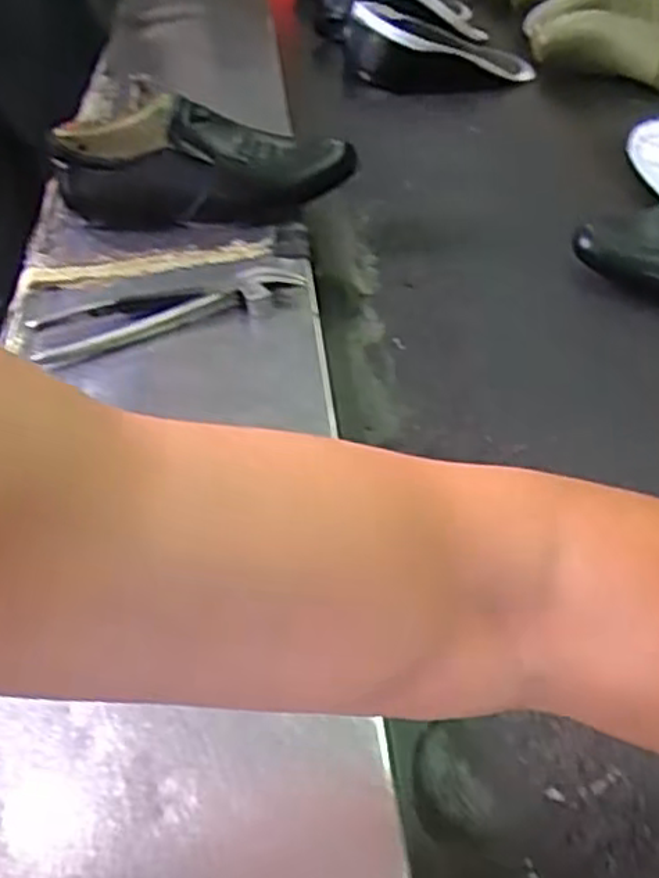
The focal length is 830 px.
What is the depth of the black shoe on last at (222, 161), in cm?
75.7
